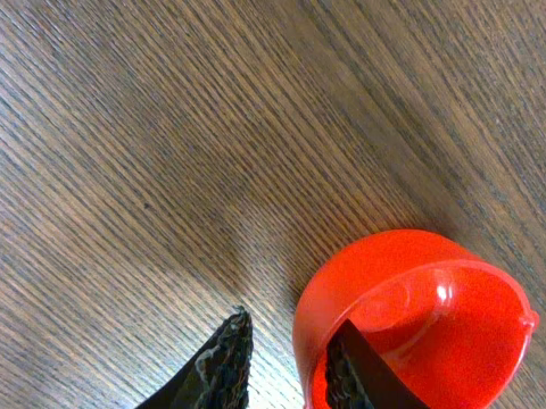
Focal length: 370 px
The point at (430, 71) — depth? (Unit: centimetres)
That's 10.3 centimetres.

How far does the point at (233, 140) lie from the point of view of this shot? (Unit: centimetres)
It's about 10.0 centimetres away.

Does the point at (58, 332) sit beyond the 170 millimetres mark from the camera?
no

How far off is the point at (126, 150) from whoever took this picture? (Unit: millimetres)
The camera is 97 millimetres from the point at (126, 150).

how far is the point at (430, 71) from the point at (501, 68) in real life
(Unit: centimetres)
roughly 2.3 centimetres

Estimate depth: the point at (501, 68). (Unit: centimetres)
Depth: 10.6 centimetres.

